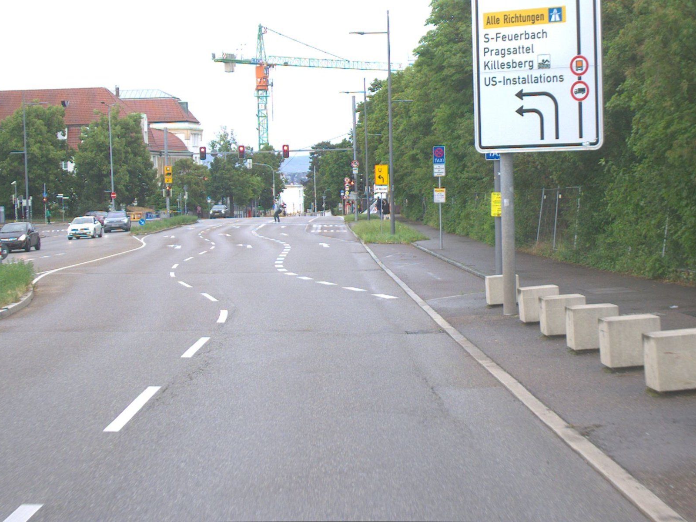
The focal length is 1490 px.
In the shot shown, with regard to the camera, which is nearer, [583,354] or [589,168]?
[583,354]

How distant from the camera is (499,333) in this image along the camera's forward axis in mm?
18772

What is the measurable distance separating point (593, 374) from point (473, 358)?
248cm

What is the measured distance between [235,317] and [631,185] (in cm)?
1300

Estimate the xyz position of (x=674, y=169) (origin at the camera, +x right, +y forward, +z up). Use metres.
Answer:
(6.43, 29.37, 1.78)

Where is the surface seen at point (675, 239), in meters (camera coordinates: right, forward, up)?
(6.53, 29.79, 0.43)

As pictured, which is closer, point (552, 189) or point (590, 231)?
point (590, 231)

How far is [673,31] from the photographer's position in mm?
23340

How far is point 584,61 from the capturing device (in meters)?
21.1

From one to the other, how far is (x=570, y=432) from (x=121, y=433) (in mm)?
3197

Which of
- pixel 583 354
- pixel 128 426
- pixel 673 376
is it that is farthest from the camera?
pixel 583 354

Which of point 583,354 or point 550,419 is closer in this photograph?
point 550,419

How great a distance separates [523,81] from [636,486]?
13.8 m

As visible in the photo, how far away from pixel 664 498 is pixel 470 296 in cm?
1821

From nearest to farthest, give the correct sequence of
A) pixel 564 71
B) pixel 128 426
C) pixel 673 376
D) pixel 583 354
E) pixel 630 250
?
pixel 128 426 < pixel 673 376 < pixel 583 354 < pixel 564 71 < pixel 630 250

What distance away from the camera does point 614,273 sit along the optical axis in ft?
98.4

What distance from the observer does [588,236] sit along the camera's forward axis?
40357mm

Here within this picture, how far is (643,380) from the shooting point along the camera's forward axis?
12.9m

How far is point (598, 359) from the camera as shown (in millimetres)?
15187

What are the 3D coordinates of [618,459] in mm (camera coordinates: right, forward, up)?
(1683, 9289, -1223)

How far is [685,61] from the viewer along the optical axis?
24.2m

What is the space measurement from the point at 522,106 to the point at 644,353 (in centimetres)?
829

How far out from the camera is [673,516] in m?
7.58
